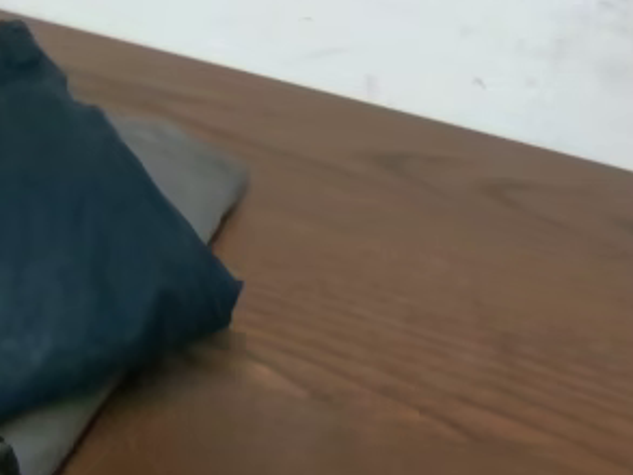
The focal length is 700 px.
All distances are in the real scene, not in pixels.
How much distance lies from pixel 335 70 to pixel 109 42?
7.96 inches

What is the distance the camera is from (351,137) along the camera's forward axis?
21.76 inches

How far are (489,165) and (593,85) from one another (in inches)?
4.29

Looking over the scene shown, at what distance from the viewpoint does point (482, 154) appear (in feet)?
1.862

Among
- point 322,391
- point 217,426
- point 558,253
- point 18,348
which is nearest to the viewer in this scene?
point 18,348

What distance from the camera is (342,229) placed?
0.443 metres

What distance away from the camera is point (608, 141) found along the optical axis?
1.896 feet

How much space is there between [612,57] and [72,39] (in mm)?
452

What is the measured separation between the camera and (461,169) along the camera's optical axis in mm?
539

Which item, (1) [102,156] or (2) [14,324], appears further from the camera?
(1) [102,156]

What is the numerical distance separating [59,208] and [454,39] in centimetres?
40.7

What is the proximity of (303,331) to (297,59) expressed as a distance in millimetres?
314

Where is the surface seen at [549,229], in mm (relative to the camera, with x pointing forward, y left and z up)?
(488, -165, 5)

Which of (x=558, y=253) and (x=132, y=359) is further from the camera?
(x=558, y=253)

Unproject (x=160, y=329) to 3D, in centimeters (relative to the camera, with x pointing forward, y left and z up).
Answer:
(25.3, 5.5, -3.2)

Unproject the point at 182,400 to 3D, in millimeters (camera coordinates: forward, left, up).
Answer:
(313, 58, -71)

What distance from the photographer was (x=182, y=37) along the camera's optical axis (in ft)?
2.028

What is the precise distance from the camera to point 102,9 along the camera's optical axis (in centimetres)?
62.1

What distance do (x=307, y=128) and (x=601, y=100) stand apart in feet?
0.795

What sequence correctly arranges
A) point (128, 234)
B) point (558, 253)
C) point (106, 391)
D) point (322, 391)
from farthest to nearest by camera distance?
point (558, 253), point (322, 391), point (106, 391), point (128, 234)

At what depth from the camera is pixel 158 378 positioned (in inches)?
12.64

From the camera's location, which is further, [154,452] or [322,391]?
[322,391]

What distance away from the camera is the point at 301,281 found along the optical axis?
0.396 m
